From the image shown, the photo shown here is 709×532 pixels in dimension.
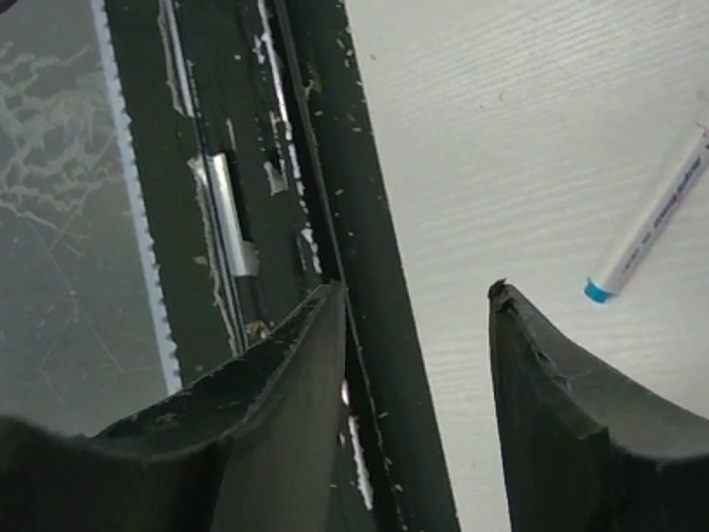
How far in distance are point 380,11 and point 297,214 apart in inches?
4.44

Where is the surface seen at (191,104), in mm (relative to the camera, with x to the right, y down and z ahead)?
(-92, -92, 390)

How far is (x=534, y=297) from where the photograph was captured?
0.30 m

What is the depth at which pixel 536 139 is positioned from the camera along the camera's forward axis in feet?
0.96

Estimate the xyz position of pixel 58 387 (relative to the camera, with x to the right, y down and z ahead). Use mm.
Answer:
(-196, 80, 478)

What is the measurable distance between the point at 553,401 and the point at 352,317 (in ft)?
0.91

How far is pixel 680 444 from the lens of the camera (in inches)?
2.47

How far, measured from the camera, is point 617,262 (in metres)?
0.27

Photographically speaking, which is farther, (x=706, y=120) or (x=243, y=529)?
(x=706, y=120)

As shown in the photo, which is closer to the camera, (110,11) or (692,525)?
(692,525)

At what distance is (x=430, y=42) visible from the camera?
31.4cm

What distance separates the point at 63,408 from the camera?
0.48 meters

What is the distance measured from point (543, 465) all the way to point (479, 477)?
256 mm

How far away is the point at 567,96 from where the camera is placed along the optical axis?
0.925 feet

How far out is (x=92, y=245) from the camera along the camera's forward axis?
446mm

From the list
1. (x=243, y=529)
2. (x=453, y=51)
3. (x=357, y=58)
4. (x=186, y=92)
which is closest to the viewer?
(x=243, y=529)

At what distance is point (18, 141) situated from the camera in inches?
18.77

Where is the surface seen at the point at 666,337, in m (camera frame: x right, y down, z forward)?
(0.129, 0.030, 0.271)

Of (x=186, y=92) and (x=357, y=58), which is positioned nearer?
(x=357, y=58)

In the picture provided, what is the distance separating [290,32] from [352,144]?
0.07 metres

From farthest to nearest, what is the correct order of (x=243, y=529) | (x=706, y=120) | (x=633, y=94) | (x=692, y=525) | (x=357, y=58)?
1. (x=357, y=58)
2. (x=633, y=94)
3. (x=706, y=120)
4. (x=243, y=529)
5. (x=692, y=525)

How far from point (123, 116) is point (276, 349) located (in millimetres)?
354

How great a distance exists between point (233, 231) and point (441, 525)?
191 millimetres
